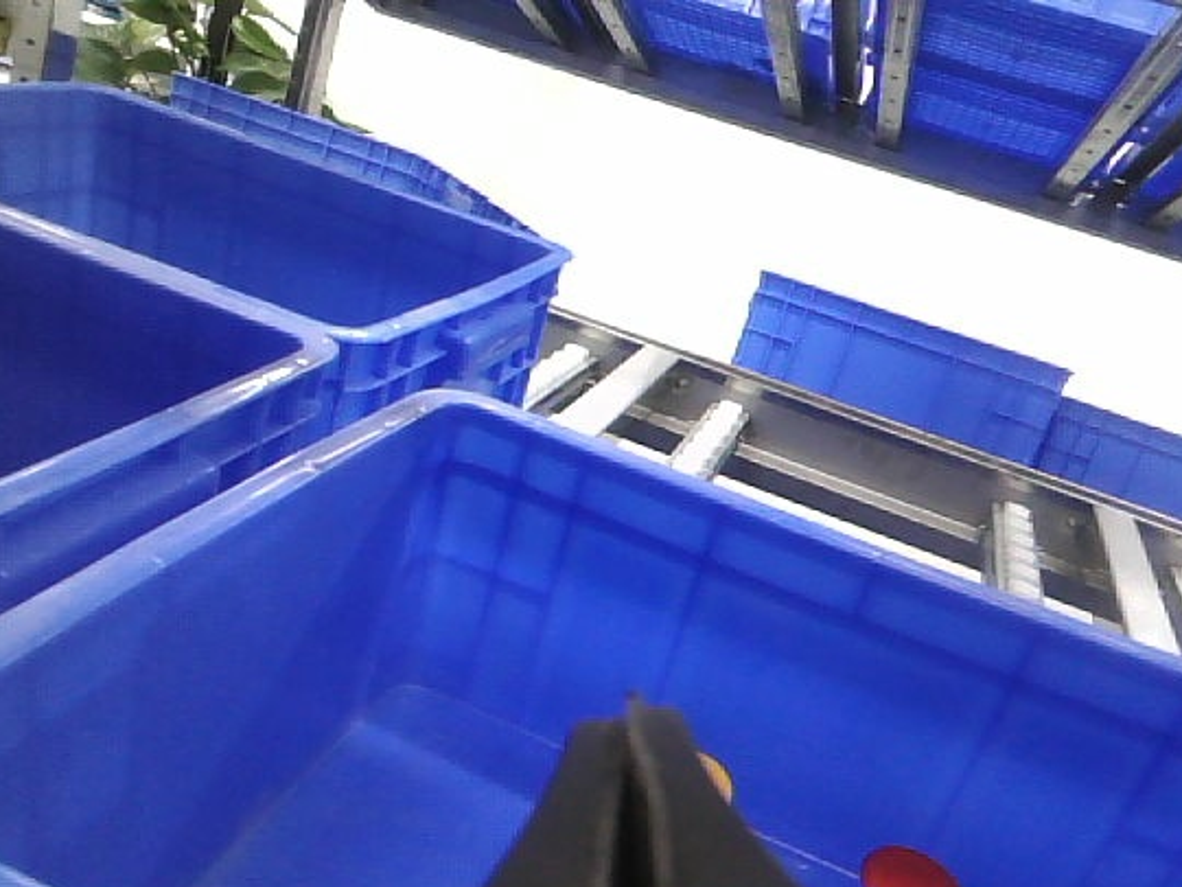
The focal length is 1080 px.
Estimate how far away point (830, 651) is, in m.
0.473
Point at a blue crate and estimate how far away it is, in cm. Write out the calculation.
Location: (959, 388)
Edges: (749, 318), (1048, 418)
Apparent size = sqrt((1048 - 749)**2 + (418 - 318)**2) = 315 px
Physical size ~ 42.0 cm
Depth = focal length * physical size / apparent size = 1080 * 42.0 / 315 = 144.0 cm
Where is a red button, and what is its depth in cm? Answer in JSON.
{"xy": [907, 885], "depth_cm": 41.2}
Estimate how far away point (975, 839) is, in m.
0.484
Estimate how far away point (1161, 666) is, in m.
0.434
